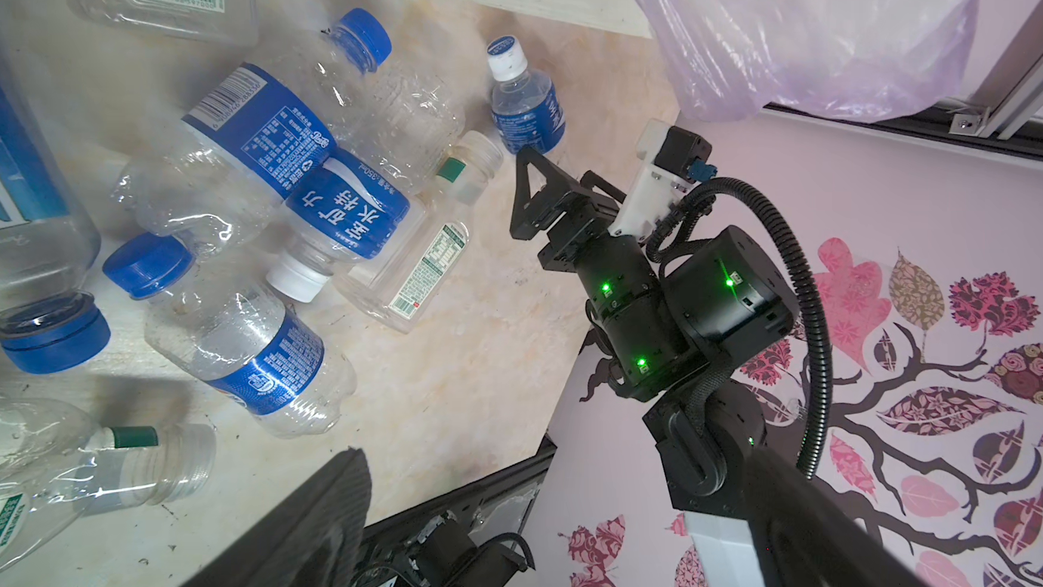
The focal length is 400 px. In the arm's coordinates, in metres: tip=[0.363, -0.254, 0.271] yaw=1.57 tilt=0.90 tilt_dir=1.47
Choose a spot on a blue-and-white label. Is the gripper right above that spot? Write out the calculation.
Blue-and-white label: pixel (249, 115)
Where the gripper would land: (235, 218)
Offset right in the picture ≈ 0.023 m
Offset up in the picture ≈ 0.042 m
Picture right, in the arm's axes = (cos(yaw), sin(yaw)) = (cos(1.57), sin(1.57)) = (0.001, 1.000)
Picture up, in the arm's axes = (-sin(yaw), cos(yaw)) = (-1.000, 0.001)
Move = offset right · picture right + offset up · picture up = 0.023 · (0.001, 1.000) + 0.042 · (-1.000, 0.001) = (-0.042, 0.023) m
Target = tip + move = (0.363, -0.254) + (-0.042, 0.023) = (0.321, -0.231) m
Length of the move = √((-0.042)² + 0.023²) = 0.048 m
Lined up (within 0.02 m)? 0.048 ≥ 0.02, so no
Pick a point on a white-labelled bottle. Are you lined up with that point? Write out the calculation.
White-labelled bottle: pixel (388, 284)
Where the gripper would land: (235, 218)
Offset right in the picture ≈ 0.071 m
Offset up in the picture ≈ -0.082 m
Picture right, in the arm's axes = (cos(yaw), sin(yaw)) = (cos(1.57), sin(1.57)) = (0.001, 1.000)
Picture up, in the arm's axes = (-sin(yaw), cos(yaw)) = (-1.000, 0.001)
Move = offset right · picture right + offset up · picture up = 0.071 · (0.001, 1.000) + (-0.082) · (-1.000, 0.001) = (0.082, 0.071) m
Target = tip + move = (0.363, -0.254) + (0.082, 0.071) = (0.445, -0.183) m
Length of the move = √(0.082² + 0.071²) = 0.108 m
Lined up (within 0.02 m)? 0.108 ≥ 0.02, so no
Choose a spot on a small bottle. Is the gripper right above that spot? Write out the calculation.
Small bottle: pixel (221, 326)
Where the gripper would land: (235, 218)
Offset right in the picture ≈ -0.024 m
Offset up in the picture ≈ -0.058 m
Picture right, in the arm's axes = (cos(yaw), sin(yaw)) = (cos(1.57), sin(1.57)) = (0.001, 1.000)
Picture up, in the arm's axes = (-sin(yaw), cos(yaw)) = (-1.000, 0.001)
Move = offset right · picture right + offset up · picture up = -0.024 · (0.001, 1.000) + (-0.058) · (-1.000, 0.001) = (0.058, -0.024) m
Target = tip + move = (0.363, -0.254) + (0.058, -0.024) = (0.421, -0.278) m
Length of the move = √(0.058² + (-0.024)²) = 0.063 m
Lined up (within 0.02 m)? 0.063 ≥ 0.02, so no
